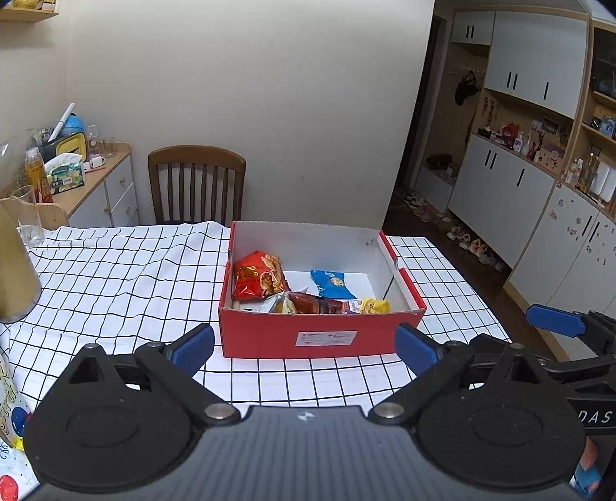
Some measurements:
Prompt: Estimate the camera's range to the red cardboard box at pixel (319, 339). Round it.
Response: 38 centimeters

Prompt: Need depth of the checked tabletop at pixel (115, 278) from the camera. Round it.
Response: 48 centimeters

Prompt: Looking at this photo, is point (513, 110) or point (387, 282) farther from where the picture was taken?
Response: point (513, 110)

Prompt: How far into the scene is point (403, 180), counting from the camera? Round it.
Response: 324 centimeters

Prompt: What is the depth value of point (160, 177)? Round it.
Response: 115 centimeters

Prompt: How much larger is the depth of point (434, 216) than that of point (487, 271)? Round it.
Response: 54 centimeters

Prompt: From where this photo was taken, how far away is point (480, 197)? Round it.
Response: 217 centimeters

